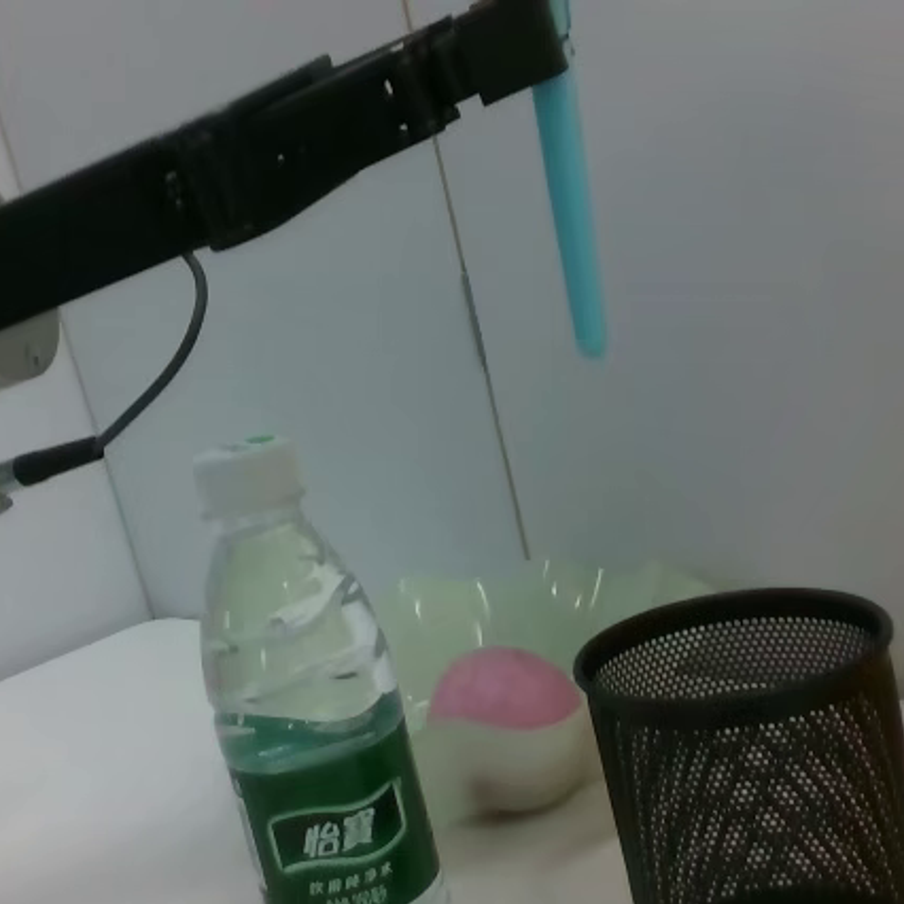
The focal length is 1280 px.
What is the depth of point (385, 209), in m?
0.672
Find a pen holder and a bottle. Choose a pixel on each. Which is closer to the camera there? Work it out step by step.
Pen holder: pixel (748, 709), depth ≈ 30.9 cm
Bottle: pixel (304, 699), depth ≈ 38.4 cm
Comparison: 30.9 < 38.4
Closer: pen holder
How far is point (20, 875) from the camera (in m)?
0.568
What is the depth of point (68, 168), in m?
0.871
